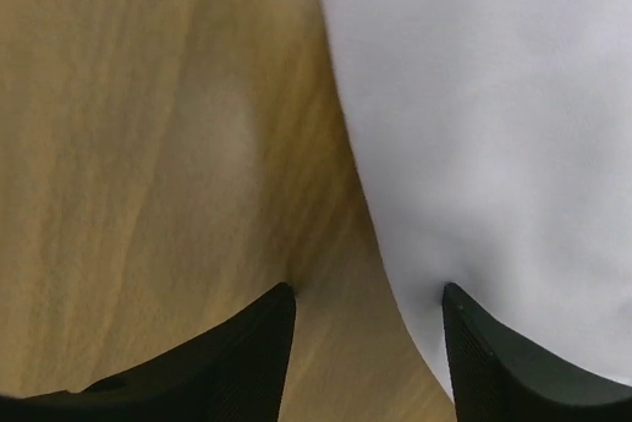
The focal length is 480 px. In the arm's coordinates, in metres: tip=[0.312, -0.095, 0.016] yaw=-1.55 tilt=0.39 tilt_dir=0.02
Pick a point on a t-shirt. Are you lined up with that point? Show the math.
T-shirt: at (554, 119)
Going straight down, the gripper lands at: (367, 281)
Gap right in the image ≈ 0.050 m
Gap up in the image ≈ 0.052 m
Image right, in the arm's axes = (cos(yaw), sin(yaw)) = (cos(-1.55), sin(-1.55)) = (0.021, -1.000)
Image up, in the arm's axes = (-sin(yaw), cos(yaw)) = (1.000, 0.021)
Move = gap right × image right + gap up × image up = 0.050 × (0.021, -1.000) + 0.052 × (1.000, 0.021) = (0.053, -0.049) m
New position = tip + move = (0.312, -0.095) + (0.053, -0.049) = (0.365, -0.144) m
Length of the move = √(0.053² + (-0.049)²) = 0.072 m
Lined up (within 0.02 m)? 0.072 ≥ 0.02, so no
